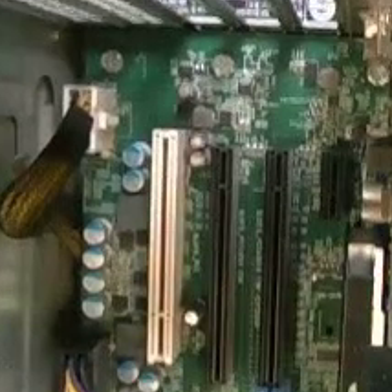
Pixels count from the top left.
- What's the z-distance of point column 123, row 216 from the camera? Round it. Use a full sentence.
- Point column 123, row 216 has a depth from the camera of 28cm.
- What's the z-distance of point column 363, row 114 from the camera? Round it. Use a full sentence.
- Point column 363, row 114 has a depth from the camera of 26cm.
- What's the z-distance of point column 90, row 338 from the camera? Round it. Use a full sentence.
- Point column 90, row 338 has a depth from the camera of 28cm.
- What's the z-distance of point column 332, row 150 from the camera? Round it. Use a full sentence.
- Point column 332, row 150 has a depth from the camera of 27cm.
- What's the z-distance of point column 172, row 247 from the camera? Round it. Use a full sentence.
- Point column 172, row 247 has a depth from the camera of 27cm.
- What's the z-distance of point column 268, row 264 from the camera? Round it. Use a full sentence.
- Point column 268, row 264 has a depth from the camera of 27cm.
